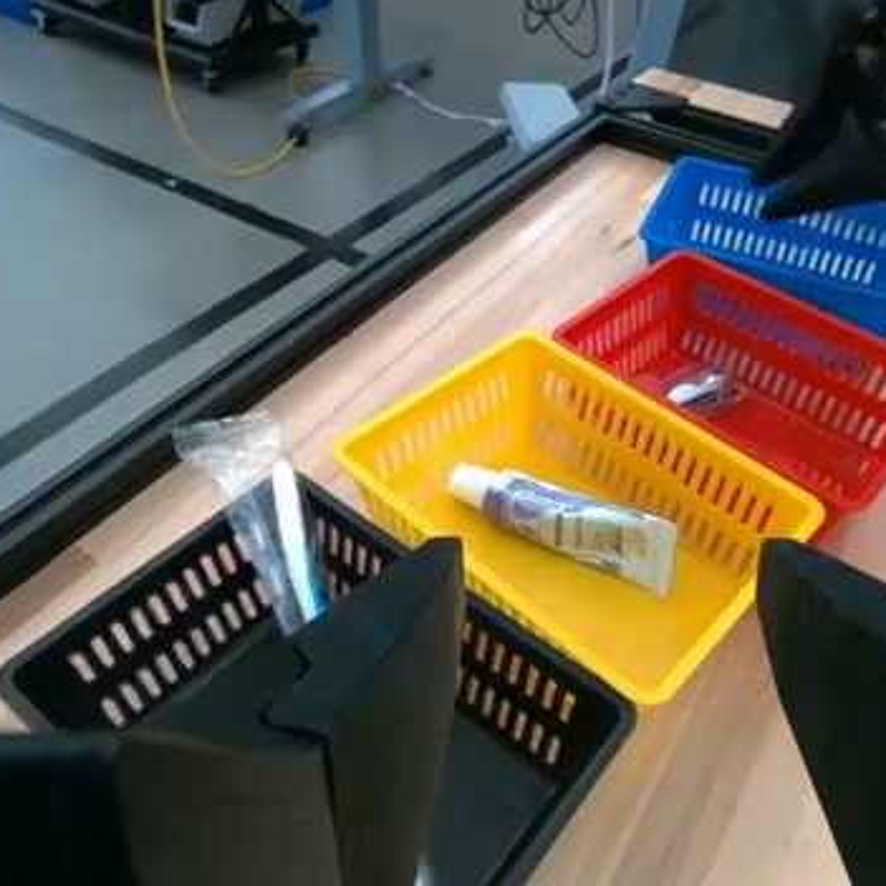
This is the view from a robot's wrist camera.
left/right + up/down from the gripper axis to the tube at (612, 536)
Move 1.7 cm right and 9.2 cm down.
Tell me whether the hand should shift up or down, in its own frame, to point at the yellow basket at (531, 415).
You'd move down.
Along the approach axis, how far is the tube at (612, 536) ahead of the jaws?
Still 19.7 cm.
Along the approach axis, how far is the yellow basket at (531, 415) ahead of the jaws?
Still 26.3 cm.
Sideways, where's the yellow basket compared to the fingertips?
My estimate is 1.6 cm left.
